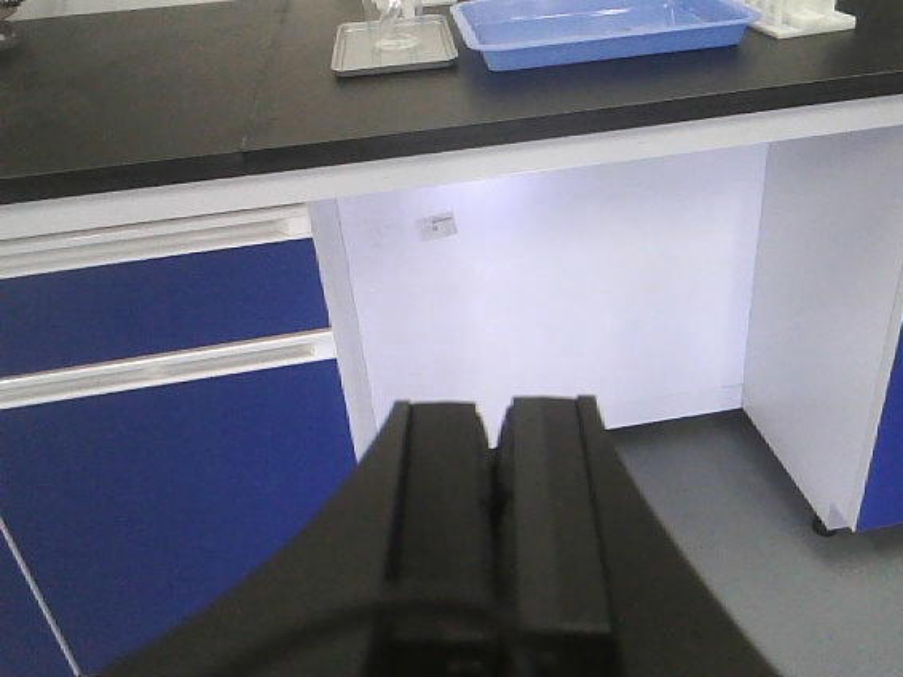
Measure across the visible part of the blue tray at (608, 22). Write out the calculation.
Actual size ≈ 32.9 cm
Edge pixels: (462, 38), (749, 8)
Size in the image = √((749 − 462)² + (38 − 8)²) = 289 px
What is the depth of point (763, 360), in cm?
134.3
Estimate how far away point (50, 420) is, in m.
0.82
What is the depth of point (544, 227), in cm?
121.8
